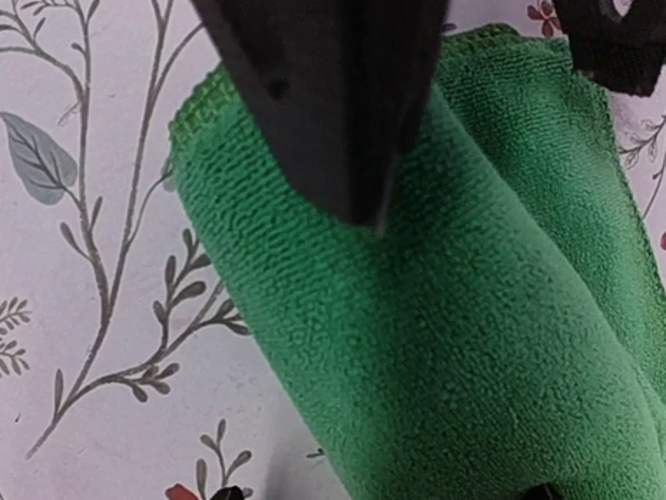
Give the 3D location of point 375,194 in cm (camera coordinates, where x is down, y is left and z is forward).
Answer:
(-0.5, -0.4, 4.7)

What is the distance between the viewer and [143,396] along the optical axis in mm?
112

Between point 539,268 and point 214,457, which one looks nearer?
point 539,268

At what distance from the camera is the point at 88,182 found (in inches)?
4.48

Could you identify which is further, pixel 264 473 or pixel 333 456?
pixel 264 473

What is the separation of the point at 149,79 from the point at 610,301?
0.456 feet

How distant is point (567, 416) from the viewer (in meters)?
0.075

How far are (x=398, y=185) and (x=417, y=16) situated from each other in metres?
0.046

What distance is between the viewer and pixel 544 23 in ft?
0.475

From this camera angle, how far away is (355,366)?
0.078m

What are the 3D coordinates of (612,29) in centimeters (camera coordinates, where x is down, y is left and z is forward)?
(-4.2, -5.2, 7.5)

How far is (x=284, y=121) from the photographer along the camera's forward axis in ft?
0.157

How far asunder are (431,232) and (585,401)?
0.041 metres

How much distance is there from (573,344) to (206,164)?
0.069 m

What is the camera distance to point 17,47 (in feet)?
0.367

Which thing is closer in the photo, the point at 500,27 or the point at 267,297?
the point at 267,297

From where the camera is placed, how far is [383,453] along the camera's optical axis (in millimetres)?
80

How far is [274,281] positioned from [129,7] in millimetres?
97

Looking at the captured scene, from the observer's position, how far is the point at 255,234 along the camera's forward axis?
0.077m

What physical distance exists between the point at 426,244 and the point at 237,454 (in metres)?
0.077

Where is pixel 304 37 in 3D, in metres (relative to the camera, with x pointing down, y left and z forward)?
(-0.016, 0.002, 0.035)
